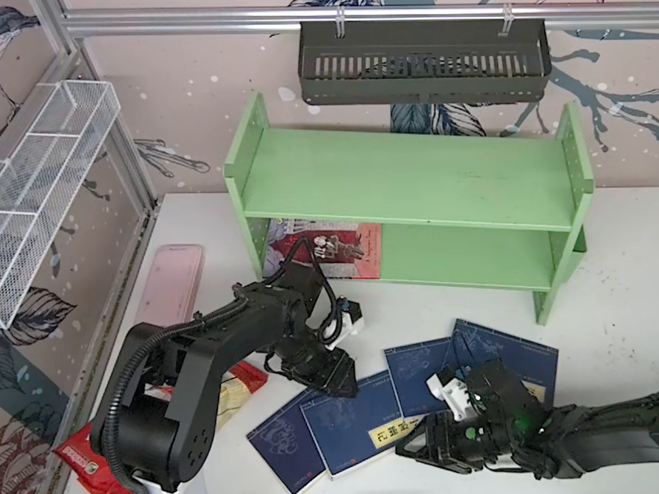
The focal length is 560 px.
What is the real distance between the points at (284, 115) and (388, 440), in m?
0.64
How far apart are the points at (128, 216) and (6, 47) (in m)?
0.46
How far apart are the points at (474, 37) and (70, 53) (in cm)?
68.7
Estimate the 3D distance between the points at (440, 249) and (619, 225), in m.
0.45
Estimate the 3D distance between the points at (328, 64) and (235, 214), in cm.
30.9
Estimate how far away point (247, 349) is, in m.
0.63
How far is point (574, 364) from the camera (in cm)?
96.4
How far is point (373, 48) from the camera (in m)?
0.95
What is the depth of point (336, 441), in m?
0.86
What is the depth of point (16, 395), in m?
0.86
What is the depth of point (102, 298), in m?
1.12
